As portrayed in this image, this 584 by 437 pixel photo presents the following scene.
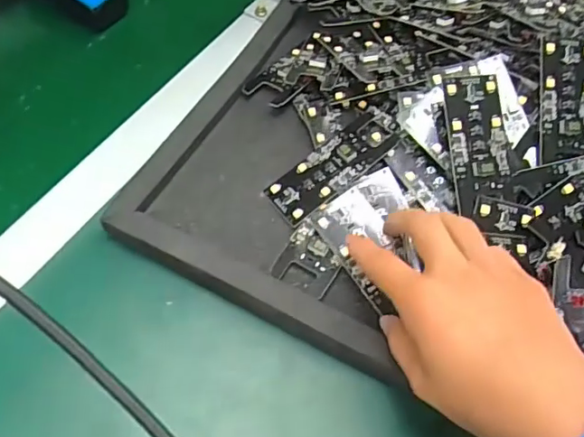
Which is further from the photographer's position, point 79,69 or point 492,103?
point 79,69

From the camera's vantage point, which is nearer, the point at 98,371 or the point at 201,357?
the point at 98,371

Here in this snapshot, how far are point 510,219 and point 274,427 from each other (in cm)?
20.2

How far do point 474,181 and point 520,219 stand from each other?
0.128 feet

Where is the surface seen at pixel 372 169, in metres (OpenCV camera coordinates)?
(0.058, -0.035, 0.399)

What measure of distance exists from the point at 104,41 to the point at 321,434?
385mm

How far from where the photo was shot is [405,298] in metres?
0.296

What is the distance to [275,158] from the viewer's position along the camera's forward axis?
16.69 inches

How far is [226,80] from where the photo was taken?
0.443 m

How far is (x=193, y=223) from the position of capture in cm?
39.0

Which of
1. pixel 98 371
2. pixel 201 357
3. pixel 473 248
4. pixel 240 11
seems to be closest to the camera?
pixel 98 371

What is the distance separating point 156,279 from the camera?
0.380 m

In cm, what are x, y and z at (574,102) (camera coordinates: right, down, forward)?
(19.8, -8.2, 38.9)

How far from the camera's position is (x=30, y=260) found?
0.378 meters

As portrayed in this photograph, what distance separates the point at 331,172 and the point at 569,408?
0.220 metres

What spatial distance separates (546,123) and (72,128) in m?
0.364

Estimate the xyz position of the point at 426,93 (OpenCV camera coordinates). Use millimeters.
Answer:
(101, -94, 417)

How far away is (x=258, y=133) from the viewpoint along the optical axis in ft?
1.436

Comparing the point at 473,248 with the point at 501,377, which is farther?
the point at 473,248

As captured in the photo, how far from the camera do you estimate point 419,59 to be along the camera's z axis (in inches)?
17.38

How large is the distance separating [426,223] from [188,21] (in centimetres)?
32.7

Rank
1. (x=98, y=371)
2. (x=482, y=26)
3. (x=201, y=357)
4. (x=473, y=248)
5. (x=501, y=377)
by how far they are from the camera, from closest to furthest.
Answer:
(x=98, y=371) < (x=501, y=377) < (x=473, y=248) < (x=201, y=357) < (x=482, y=26)

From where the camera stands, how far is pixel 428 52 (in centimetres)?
44.7
